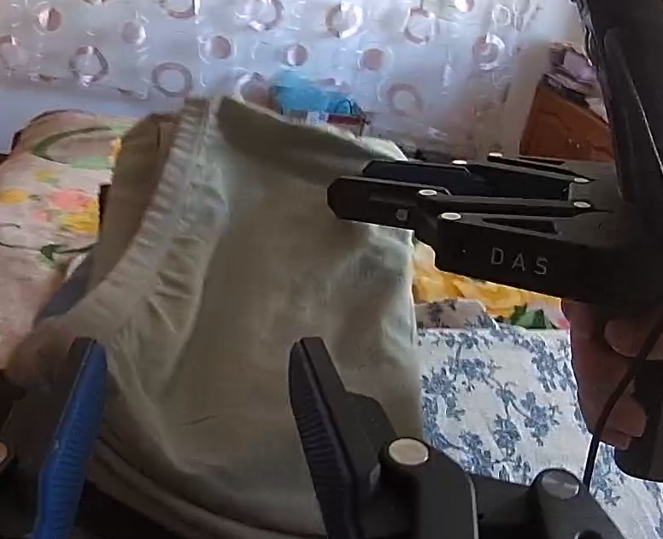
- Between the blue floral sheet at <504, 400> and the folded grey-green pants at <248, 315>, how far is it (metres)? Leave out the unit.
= 0.29
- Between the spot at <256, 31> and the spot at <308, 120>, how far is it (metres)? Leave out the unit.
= 0.40
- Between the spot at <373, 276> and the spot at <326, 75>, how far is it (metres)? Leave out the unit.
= 1.91
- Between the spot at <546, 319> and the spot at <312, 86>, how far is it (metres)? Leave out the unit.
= 1.32
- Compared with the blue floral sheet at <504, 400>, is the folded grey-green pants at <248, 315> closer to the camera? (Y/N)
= Y
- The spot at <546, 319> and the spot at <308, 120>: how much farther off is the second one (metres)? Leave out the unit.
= 0.79
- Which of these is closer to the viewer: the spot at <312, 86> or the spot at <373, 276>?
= spot at <373, 276>
